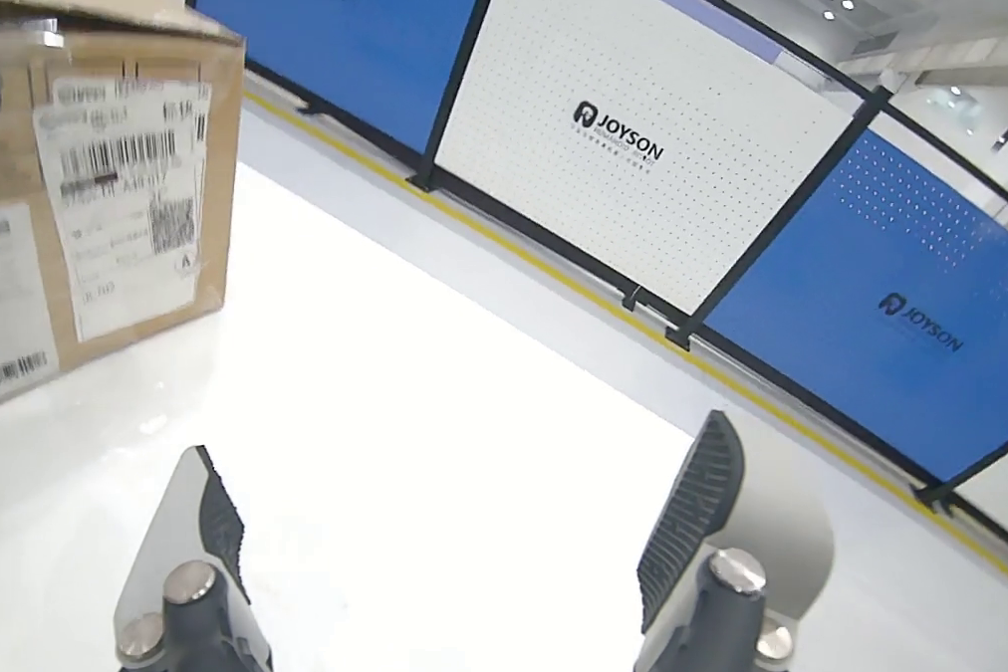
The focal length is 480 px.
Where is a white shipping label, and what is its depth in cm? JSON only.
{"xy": [124, 156], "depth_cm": 21.0}
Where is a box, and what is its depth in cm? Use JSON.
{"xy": [48, 116], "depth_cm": 17.4}
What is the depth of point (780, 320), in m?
2.096
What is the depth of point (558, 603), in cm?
27.6
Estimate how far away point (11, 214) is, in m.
0.183
